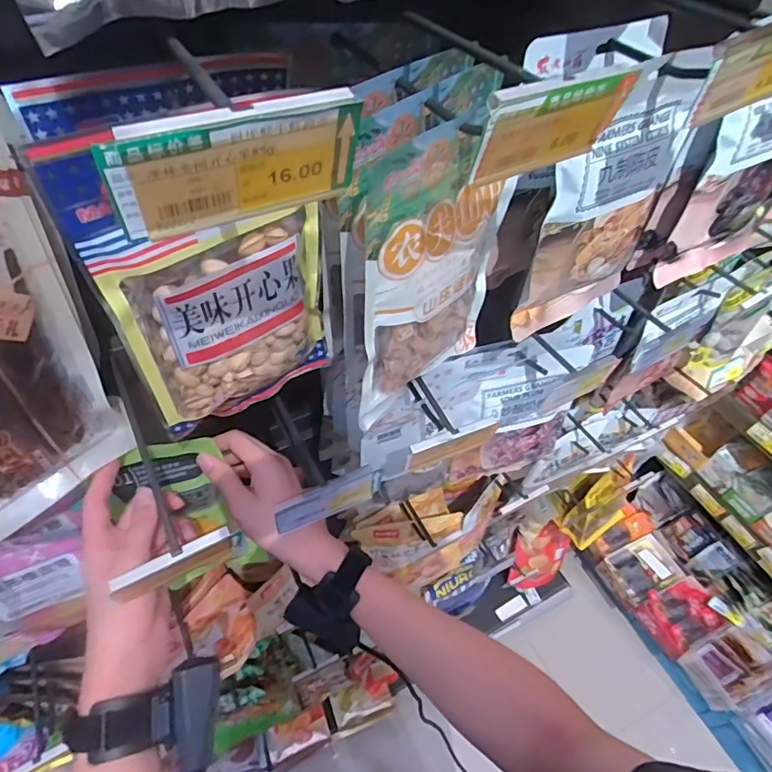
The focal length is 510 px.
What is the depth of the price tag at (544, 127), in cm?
23.7
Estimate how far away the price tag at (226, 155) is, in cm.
18.3
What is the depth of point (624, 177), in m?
0.394
